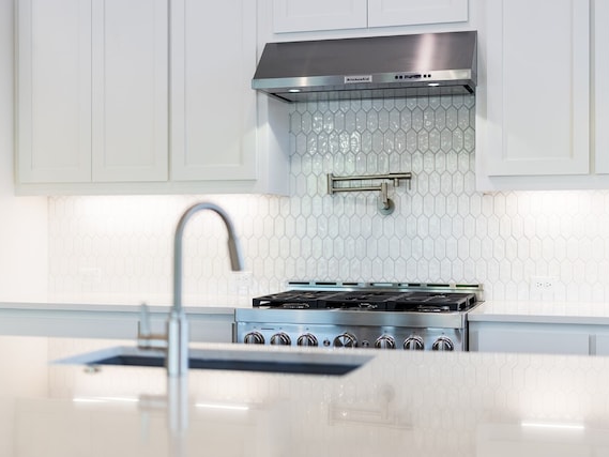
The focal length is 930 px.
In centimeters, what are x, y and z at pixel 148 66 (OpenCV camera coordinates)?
(-73, -76, 434)

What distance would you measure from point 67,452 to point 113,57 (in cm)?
328

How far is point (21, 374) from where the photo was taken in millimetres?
2082

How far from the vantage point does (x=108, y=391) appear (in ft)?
6.04

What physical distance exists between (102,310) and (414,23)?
189 cm

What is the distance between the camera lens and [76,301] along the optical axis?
170 inches

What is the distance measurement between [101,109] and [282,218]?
1.02 meters

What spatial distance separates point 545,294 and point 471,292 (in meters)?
0.33

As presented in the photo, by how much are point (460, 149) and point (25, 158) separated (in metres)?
2.12

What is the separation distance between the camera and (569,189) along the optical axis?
151 inches

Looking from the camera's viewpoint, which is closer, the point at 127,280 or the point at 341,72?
the point at 341,72

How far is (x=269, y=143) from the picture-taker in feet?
13.9

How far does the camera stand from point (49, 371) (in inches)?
83.1

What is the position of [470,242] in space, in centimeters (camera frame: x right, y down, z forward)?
(77, 6, 432)

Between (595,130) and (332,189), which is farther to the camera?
(332,189)

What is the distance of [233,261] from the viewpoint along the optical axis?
1867mm

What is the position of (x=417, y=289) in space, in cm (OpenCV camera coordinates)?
(54, 29, 438)

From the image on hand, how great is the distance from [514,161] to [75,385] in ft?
8.06

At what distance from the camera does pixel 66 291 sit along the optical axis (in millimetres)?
4886

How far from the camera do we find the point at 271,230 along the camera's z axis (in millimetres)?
4565
